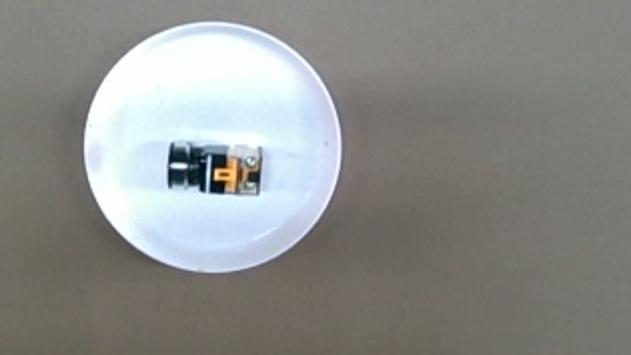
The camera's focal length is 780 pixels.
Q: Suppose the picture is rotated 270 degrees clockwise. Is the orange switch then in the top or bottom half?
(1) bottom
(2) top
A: 1
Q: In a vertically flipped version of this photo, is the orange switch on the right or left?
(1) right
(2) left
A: 2
